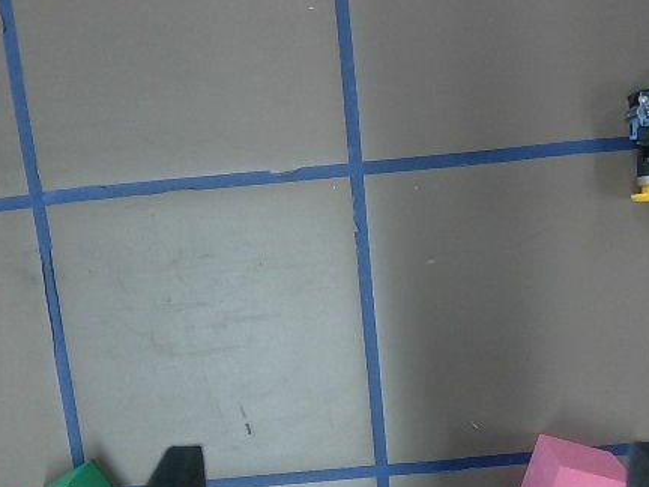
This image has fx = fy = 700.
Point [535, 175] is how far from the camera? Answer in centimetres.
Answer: 51.3 centimetres
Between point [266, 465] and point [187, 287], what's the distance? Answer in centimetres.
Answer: 15.4 centimetres
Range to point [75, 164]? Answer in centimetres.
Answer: 53.1 centimetres
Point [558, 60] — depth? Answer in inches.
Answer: 19.8 inches
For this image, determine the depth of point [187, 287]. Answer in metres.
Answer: 0.538 metres
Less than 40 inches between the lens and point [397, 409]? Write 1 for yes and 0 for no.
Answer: 1
